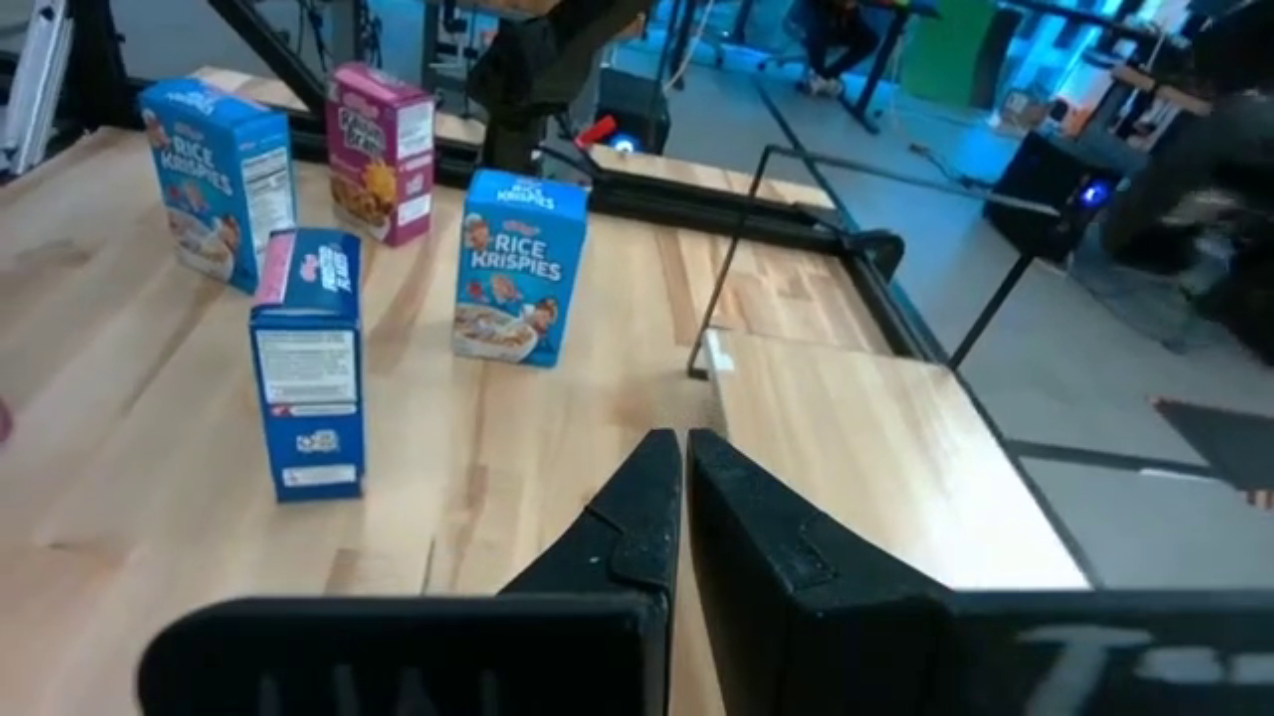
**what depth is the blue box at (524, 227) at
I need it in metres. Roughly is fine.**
0.39 m

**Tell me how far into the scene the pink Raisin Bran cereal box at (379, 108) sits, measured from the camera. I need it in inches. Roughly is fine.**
18 in

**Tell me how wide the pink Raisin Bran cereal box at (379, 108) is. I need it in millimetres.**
84 mm

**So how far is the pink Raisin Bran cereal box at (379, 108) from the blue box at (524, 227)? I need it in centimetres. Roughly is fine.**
18 cm

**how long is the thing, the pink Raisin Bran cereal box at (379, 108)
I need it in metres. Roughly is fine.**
0.13 m

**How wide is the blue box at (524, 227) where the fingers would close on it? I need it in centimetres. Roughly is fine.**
7 cm

